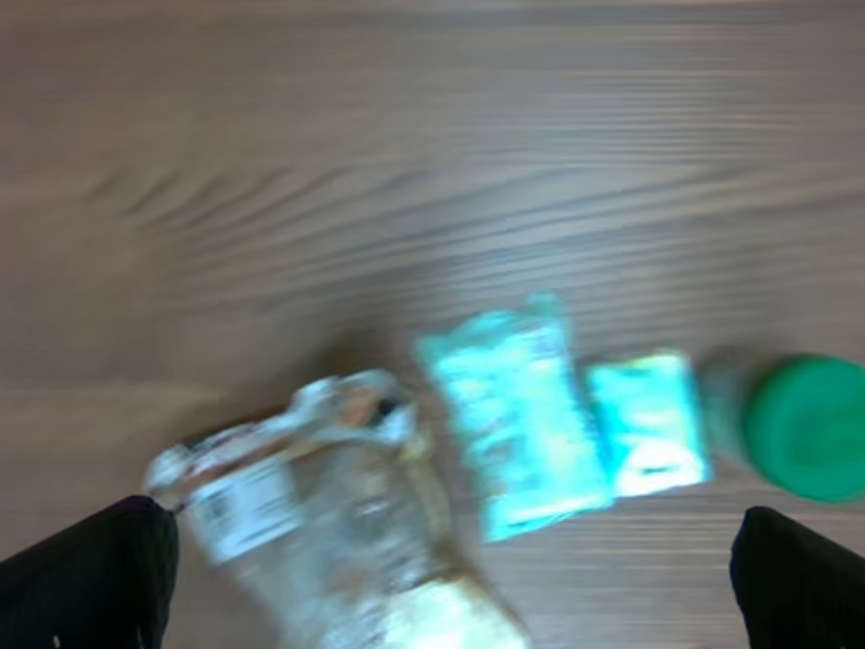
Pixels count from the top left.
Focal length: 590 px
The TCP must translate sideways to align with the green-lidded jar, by 155 mm to the right.
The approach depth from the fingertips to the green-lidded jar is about 147 mm.
